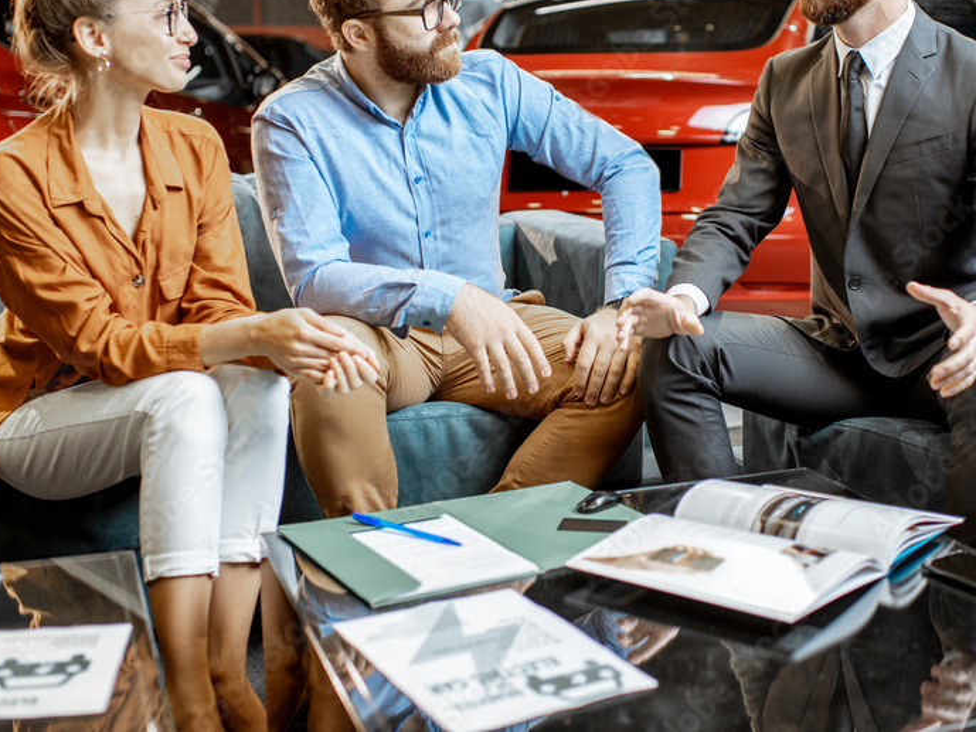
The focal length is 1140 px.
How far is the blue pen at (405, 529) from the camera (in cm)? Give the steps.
Opposite edges: (351, 515), (460, 546)
True size parallel to the image plane ≈ 13.6 cm
Apparent size = √((460 - 351)² + (546 - 515)²) = 113 px
Depth = focal length × true size / apparent size = 1140 × 13.6 / 113 = 137.2 cm
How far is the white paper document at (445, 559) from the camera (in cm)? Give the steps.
Opposite edges: (352, 533), (539, 571)
True size parallel to the image plane ≈ 20.9 cm
Apparent size = √((539 - 352)² + (571 - 533)²) = 191 px
Depth = focal length × true size / apparent size = 1140 × 20.9 / 191 = 124.7 cm
